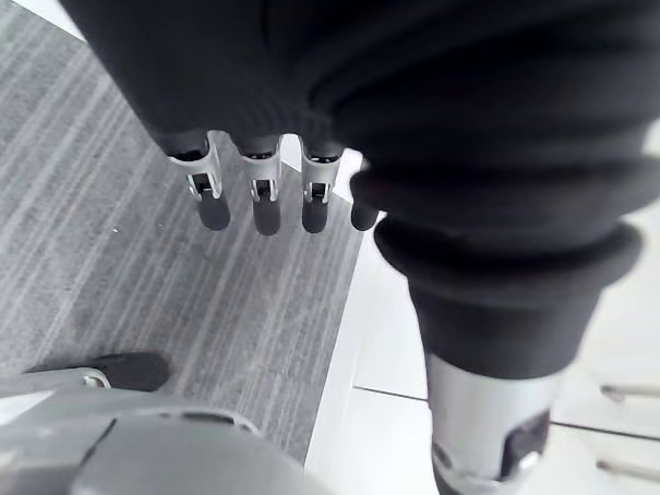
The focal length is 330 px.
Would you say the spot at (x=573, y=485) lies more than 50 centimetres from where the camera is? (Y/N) N.
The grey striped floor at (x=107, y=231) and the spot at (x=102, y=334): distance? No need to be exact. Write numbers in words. Sixteen centimetres.
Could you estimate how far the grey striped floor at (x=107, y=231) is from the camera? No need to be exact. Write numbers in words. Fifty-three centimetres.
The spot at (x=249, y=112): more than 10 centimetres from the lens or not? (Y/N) N.
